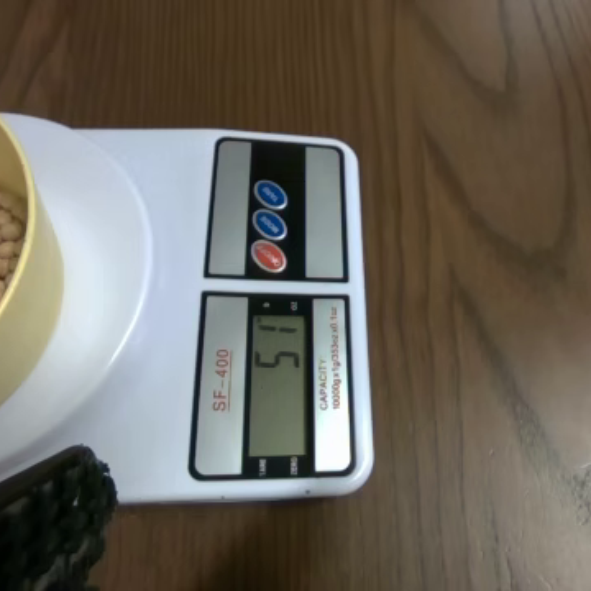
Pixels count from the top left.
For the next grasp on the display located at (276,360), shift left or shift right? left
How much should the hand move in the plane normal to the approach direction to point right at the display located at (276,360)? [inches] left by 1.3 and down by 1.4
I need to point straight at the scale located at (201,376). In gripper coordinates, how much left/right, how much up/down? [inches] left by 2.3 and down by 1.4
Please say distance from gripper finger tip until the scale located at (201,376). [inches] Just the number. 4.3
